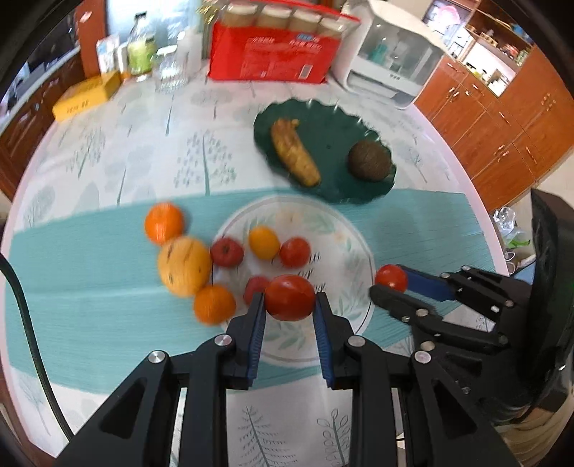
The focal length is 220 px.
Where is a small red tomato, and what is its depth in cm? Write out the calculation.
Pixel: (290, 295)
Endpoints: (264, 297), (314, 297)
Apparent span = 314 − 264 = 50 px
Real span ≈ 2.7 cm
Distance from the camera = focal length × real span ÷ apparent span = 220 × 2.7 ÷ 50 = 11.9 cm
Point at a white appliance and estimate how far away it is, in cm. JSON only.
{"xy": [379, 64], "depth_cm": 37.4}
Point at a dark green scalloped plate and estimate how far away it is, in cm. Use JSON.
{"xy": [327, 132], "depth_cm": 34.8}
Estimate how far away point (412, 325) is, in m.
0.11
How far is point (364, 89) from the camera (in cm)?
46.8
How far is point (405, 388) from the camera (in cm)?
6.1
